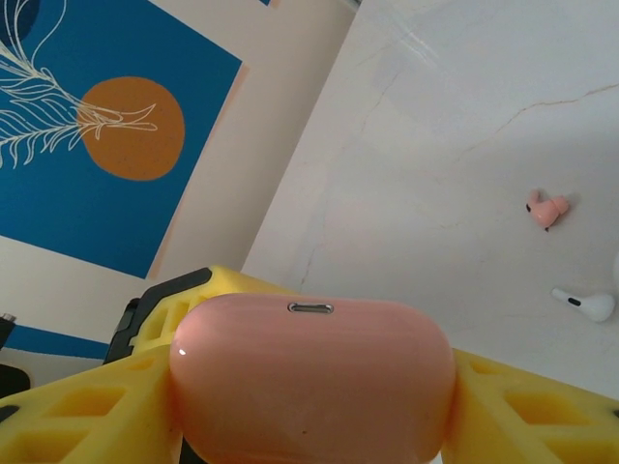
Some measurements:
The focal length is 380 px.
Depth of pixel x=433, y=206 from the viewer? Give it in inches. Pixel x=433, y=206 sits about 13.5 inches away.
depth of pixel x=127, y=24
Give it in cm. About 57.0 centimetres.
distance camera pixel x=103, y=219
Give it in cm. Around 59.8 centimetres.
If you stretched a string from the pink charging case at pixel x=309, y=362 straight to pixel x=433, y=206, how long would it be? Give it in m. Straight line: 0.299 metres.
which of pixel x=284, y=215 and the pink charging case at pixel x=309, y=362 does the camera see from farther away Farther: pixel x=284, y=215
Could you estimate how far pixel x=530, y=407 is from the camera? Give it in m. It's 0.067 metres away.
